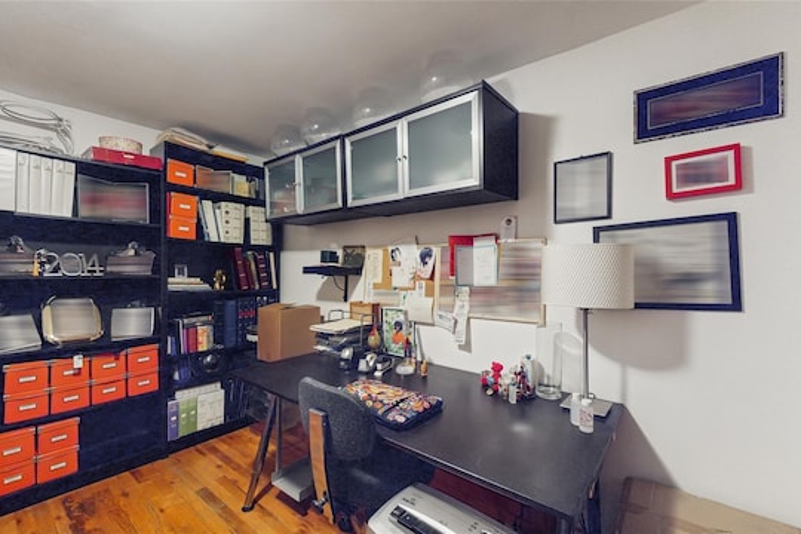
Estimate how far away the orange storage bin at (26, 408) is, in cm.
188.3
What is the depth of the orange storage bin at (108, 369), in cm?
214.1
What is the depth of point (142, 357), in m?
2.28
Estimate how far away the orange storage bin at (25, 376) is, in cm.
188.2
